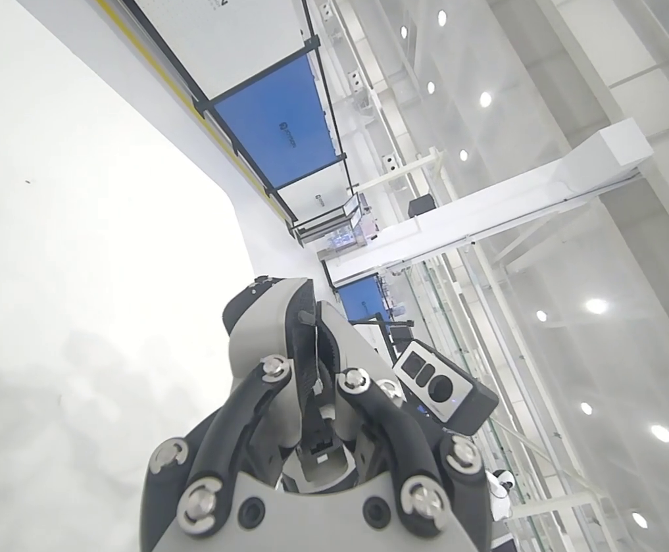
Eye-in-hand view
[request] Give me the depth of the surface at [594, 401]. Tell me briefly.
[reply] The depth of the surface at [594, 401] is 391.9 cm.
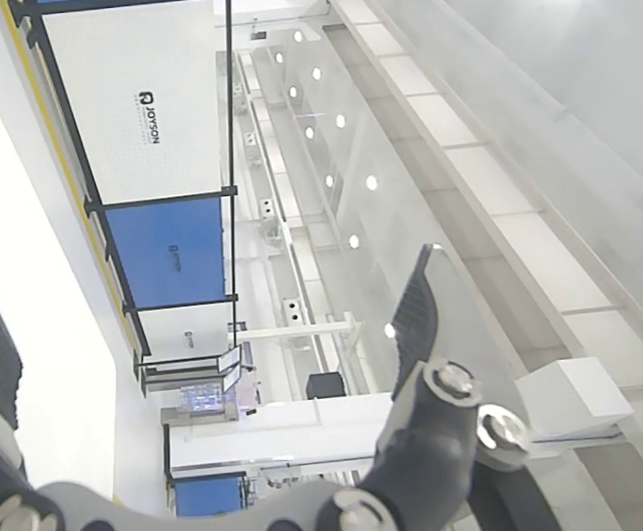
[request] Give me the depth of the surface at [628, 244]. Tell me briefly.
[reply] The depth of the surface at [628, 244] is 379.1 cm.
